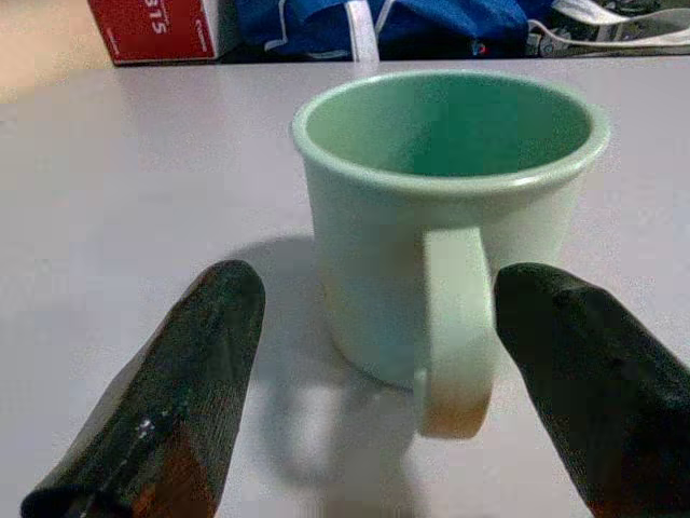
the mug handle len ... 4.4 cm
true width of the mug handle ... 1.2 cm
the mug handle camera range ... 8.0 cm
